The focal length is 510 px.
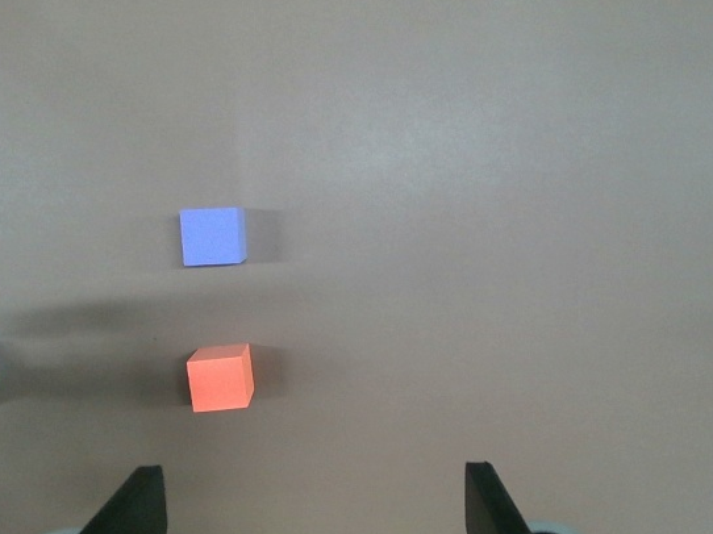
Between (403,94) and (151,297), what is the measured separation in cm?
38.6

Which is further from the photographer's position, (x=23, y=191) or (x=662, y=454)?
(x=662, y=454)

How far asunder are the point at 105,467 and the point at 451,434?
44.8 cm

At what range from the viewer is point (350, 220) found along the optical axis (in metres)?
0.617

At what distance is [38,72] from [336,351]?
0.470m

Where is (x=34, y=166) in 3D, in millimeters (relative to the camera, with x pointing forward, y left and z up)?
(585, 373, 117)

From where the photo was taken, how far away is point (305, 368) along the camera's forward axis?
635mm

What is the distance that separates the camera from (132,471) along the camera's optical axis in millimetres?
635

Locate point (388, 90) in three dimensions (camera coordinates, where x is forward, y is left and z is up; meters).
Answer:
(0.602, -0.037, 0.206)

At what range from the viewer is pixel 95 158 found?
58.8cm

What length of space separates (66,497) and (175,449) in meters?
0.157

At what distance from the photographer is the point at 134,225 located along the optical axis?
60.0 cm

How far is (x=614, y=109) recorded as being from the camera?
621mm

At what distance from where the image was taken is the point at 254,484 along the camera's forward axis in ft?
2.130

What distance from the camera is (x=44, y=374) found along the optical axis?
614mm

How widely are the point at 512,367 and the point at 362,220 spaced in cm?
27.0

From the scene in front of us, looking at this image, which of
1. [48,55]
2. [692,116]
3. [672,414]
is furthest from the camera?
[672,414]

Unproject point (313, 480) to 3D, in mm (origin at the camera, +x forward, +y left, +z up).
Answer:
(654, 56, -280)

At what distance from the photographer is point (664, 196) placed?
25.12 inches

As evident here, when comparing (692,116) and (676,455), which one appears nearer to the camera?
(692,116)

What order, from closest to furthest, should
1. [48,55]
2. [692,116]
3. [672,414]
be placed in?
[48,55] → [692,116] → [672,414]

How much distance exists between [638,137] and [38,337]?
2.531 feet
